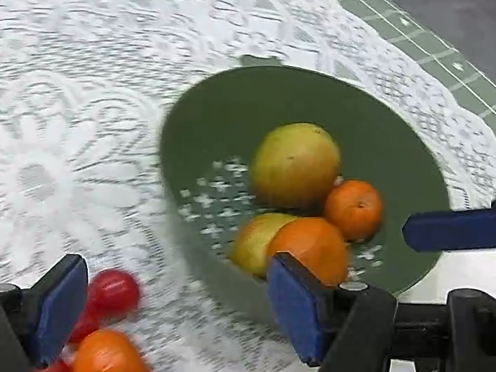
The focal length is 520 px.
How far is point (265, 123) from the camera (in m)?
0.402
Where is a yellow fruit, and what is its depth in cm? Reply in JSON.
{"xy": [297, 163], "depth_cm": 35.9}
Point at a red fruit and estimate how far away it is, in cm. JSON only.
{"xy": [113, 290], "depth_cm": 30.3}
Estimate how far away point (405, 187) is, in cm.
35.7
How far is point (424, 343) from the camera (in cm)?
8.8
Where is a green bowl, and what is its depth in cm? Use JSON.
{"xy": [215, 129], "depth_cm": 38.8}
